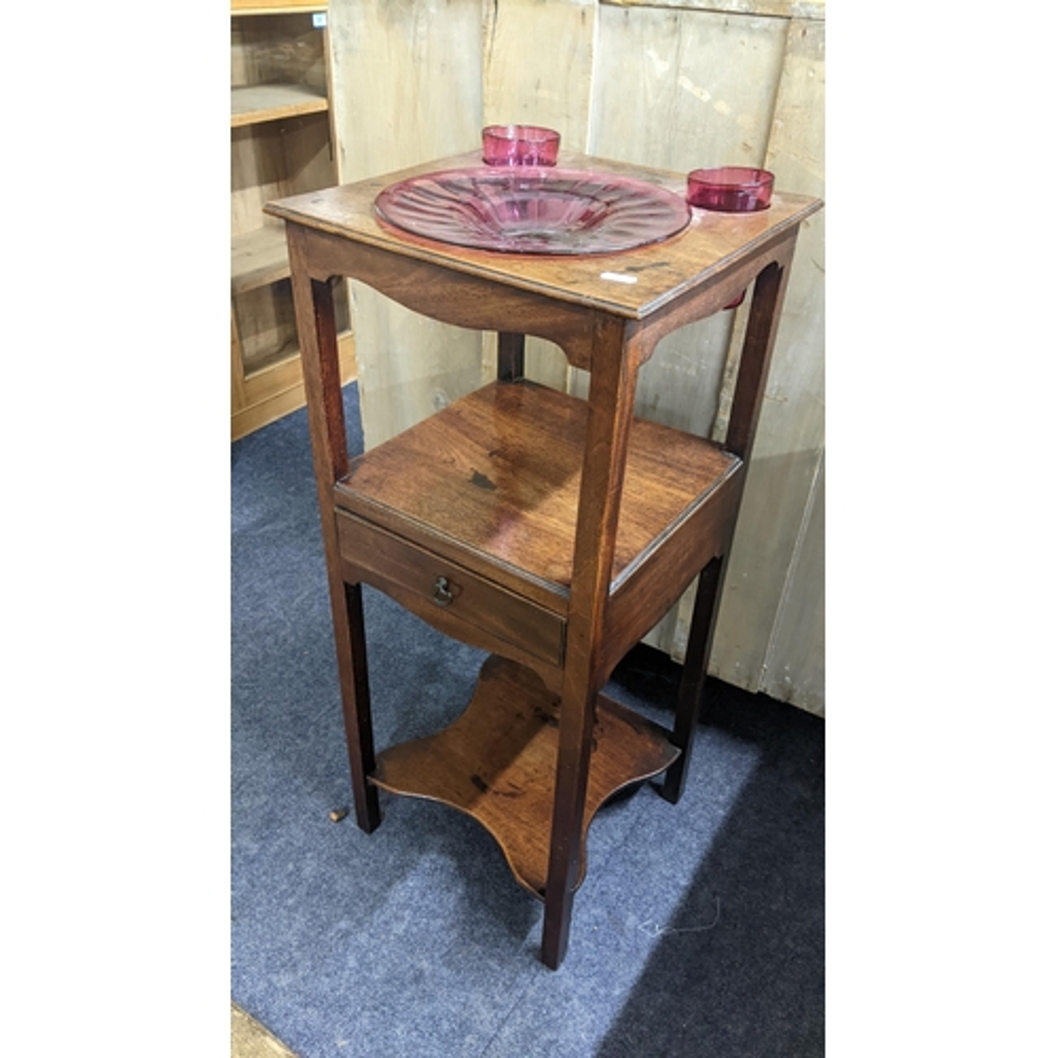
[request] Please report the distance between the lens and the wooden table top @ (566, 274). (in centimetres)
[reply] 101.6 centimetres.
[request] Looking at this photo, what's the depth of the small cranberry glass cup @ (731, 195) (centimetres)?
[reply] 115.3 centimetres.
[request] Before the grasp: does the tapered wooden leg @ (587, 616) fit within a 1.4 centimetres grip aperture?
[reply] No.
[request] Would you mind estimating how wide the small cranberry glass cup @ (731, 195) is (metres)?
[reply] 0.078 metres.
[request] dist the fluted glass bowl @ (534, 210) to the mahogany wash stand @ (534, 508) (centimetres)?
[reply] 29.4 centimetres.
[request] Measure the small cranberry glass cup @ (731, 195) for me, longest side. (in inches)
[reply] 5.1 inches.
